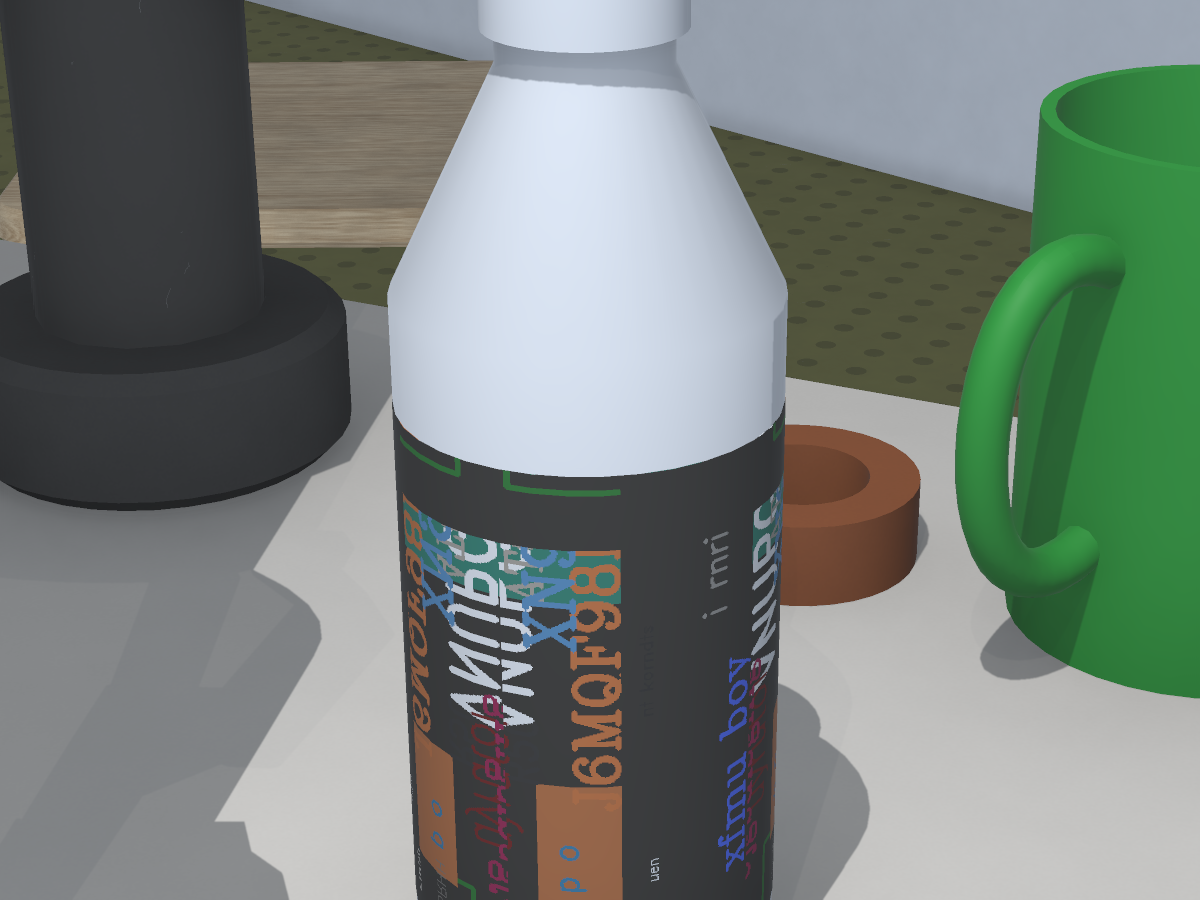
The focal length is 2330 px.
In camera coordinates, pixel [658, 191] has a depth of 32 cm.
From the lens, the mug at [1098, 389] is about 45 cm away.
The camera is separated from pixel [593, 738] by 34 cm.
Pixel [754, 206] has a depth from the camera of 313 cm.
